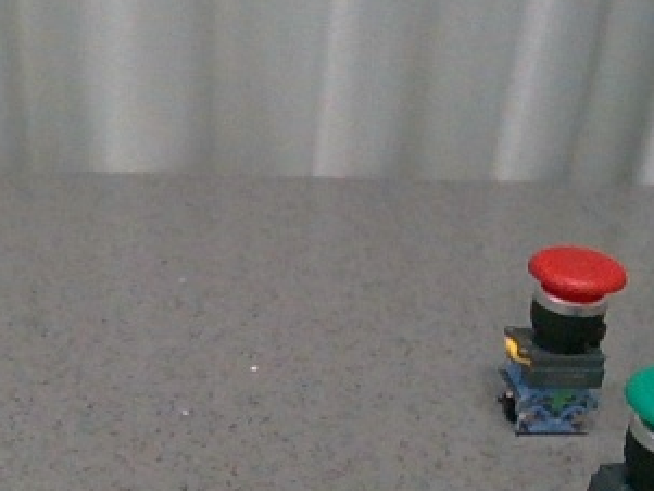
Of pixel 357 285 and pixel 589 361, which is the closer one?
pixel 589 361

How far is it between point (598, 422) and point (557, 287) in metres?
0.082

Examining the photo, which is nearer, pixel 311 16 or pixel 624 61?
pixel 311 16

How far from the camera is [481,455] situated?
14.74 inches

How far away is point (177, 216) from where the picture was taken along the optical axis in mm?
606

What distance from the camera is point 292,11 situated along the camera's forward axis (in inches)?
25.77

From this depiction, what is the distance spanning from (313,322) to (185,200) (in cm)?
20.3

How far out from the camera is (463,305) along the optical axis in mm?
507

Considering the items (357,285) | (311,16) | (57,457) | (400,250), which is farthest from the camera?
(311,16)

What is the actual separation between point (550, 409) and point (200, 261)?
0.781 ft

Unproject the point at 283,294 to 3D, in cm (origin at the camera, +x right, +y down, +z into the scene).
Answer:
(-2.6, 2.8, 50.2)

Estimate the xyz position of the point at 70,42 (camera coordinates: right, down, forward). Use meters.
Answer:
(-0.192, -0.152, 0.648)

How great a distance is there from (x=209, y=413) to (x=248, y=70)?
35.8 cm

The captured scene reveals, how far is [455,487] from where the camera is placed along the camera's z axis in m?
0.352

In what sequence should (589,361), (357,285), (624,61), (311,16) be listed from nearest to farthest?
(589,361) → (357,285) → (311,16) → (624,61)

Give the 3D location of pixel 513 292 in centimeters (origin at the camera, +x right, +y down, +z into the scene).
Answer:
(10.8, 2.9, 52.8)

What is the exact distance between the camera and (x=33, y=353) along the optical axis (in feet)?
1.377

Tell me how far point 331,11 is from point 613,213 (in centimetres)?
25.1

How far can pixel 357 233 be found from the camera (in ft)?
1.961

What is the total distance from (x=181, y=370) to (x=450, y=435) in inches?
5.15

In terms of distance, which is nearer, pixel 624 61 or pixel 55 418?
pixel 55 418

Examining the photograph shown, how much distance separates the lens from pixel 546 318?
14.74 inches

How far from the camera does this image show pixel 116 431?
0.366 meters
